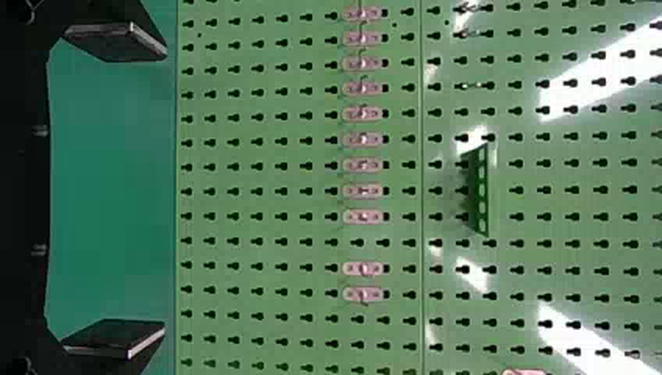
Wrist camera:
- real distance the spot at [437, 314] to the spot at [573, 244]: 29.5 centimetres
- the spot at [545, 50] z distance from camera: 62.9 centimetres
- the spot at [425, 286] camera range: 64.5 centimetres
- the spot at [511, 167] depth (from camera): 63.1 centimetres
